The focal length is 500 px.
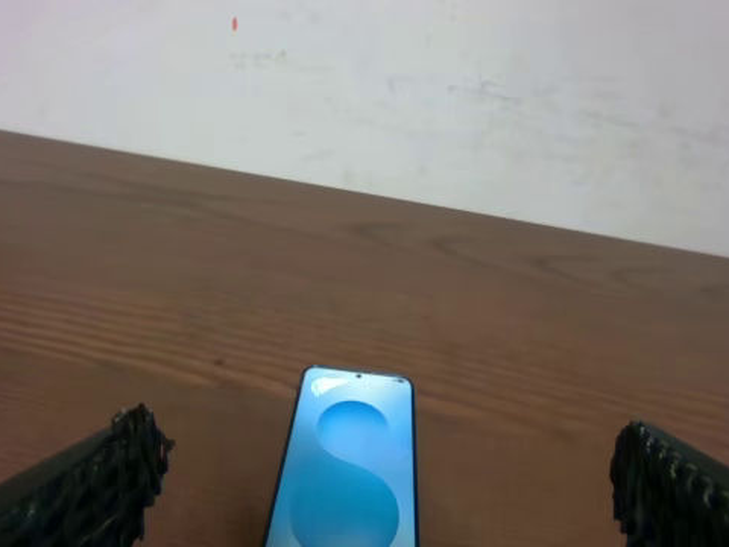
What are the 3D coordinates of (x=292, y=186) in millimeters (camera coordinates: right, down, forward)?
(-85, -104, 594)

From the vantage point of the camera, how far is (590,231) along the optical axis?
614 millimetres

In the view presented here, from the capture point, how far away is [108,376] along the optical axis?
0.313 meters

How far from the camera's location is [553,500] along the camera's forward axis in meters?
0.278

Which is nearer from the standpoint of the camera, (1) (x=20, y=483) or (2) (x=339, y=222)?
(1) (x=20, y=483)

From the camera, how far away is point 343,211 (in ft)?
1.829

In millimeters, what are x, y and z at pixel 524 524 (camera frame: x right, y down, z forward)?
(87, 137, 263)

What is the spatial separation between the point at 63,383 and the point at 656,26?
61.0 centimetres

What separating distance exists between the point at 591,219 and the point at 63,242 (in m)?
0.572

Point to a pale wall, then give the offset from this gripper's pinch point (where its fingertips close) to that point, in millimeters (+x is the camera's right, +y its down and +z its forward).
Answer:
[508,105], offset (157, -222, 450)

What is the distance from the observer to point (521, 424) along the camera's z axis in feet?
1.063

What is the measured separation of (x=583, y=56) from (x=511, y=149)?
4.75 inches

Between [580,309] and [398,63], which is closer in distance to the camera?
[580,309]

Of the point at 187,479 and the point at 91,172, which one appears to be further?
the point at 91,172

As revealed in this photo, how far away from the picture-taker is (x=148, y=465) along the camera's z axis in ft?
0.325

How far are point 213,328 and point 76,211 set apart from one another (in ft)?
0.723

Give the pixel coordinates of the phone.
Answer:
(348, 467)

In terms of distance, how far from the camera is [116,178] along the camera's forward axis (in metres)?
0.546

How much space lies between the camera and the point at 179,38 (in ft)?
1.768
